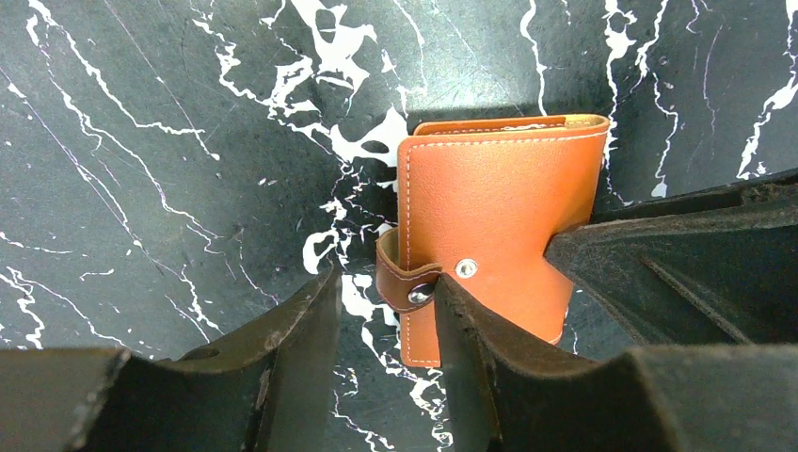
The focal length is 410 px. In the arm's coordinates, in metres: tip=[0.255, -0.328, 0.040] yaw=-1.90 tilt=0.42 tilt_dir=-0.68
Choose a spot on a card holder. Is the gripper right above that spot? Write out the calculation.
Card holder: pixel (497, 176)
Going straight down, the gripper lands at: (383, 271)
Gap right in the picture: about 0.039 m
Gap up in the picture: about 0.037 m
Picture right, in the arm's axes = (cos(yaw), sin(yaw)) = (cos(-1.90), sin(-1.90)) = (-0.323, -0.946)
Picture up, in the arm's axes = (-sin(yaw), cos(yaw)) = (0.946, -0.323)
Move = gap right * picture right + gap up * picture up = 0.039 * (-0.323, -0.946) + 0.037 * (0.946, -0.323) = (0.022, -0.049) m
Target = tip + move = (0.255, -0.328) + (0.022, -0.049) = (0.277, -0.377) m
Distance to move = sqrt(0.022^2 + (-0.049)^2) = 0.054 m
Lined up (within 0.02 m)? 0.054 >= 0.02, so no
